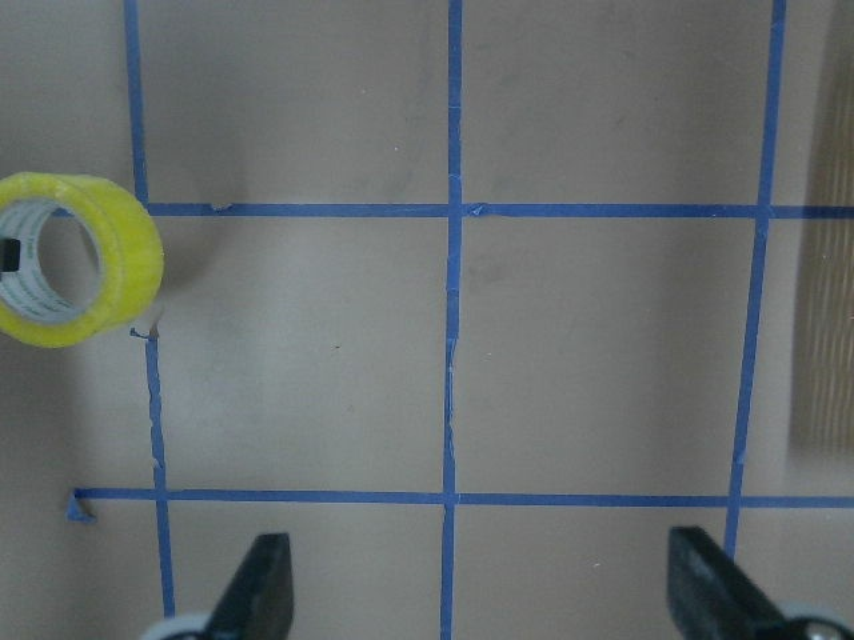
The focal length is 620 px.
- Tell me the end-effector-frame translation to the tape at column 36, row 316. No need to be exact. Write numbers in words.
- twenty-seven centimetres to the left; three centimetres up; twenty-five centimetres forward
